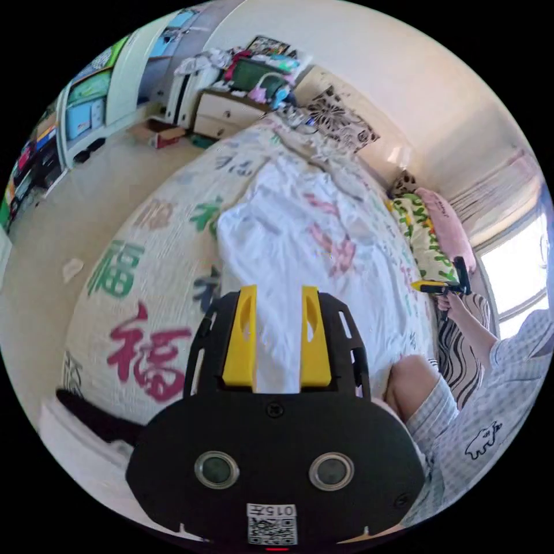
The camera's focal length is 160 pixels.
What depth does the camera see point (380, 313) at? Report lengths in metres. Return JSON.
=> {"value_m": 0.387}
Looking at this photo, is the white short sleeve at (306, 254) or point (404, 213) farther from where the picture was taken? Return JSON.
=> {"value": "point (404, 213)"}
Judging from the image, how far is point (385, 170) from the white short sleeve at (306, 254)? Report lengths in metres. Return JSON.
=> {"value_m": 1.762}
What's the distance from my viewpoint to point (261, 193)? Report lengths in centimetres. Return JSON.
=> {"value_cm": 34.4}
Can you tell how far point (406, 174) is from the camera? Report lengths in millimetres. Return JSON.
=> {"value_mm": 1096}
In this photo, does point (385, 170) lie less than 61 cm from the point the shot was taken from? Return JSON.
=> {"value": false}
